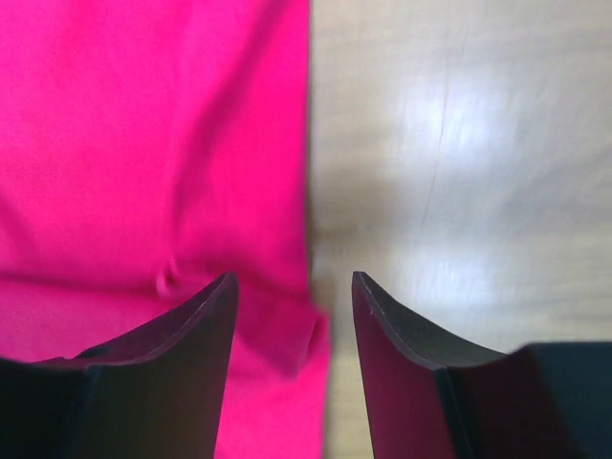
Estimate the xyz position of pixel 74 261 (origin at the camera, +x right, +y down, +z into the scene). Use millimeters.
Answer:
(-124, 16, 196)

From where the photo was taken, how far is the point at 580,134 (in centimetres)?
16.9

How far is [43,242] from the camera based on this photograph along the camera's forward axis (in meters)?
0.20

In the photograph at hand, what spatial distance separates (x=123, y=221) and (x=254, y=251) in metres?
0.07

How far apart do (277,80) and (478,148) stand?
0.10m

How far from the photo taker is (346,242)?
194 mm

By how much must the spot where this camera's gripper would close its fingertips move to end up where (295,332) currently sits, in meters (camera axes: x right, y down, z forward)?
(-0.001, 0.030, 0.037)

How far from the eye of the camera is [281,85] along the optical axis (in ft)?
0.56

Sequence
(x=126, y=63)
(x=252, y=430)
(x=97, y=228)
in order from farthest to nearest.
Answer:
(x=252, y=430) → (x=97, y=228) → (x=126, y=63)

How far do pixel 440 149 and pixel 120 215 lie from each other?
16.0cm

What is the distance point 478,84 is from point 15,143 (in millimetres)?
225

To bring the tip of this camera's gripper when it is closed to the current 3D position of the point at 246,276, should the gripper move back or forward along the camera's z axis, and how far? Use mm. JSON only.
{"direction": "forward", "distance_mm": 41}

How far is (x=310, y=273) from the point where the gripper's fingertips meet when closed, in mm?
52

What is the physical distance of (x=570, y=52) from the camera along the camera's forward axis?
0.16 meters

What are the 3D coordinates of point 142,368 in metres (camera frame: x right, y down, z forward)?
(-0.030, 0.025, 0.067)

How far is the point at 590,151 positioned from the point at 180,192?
0.633 ft

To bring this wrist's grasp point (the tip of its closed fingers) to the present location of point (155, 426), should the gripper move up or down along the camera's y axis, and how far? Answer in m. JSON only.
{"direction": "down", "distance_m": 0.018}

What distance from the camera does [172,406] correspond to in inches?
3.15

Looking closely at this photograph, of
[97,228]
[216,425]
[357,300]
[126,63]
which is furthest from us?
[97,228]

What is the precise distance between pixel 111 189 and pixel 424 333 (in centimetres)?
16.4

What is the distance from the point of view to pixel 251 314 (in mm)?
188

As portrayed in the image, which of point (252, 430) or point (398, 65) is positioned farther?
point (252, 430)

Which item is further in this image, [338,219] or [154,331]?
[338,219]

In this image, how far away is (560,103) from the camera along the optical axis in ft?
0.55

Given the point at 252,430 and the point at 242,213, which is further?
the point at 252,430

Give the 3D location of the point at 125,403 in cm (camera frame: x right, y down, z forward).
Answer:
(-3.0, 2.8, 6.1)

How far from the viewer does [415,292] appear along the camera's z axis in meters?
0.20
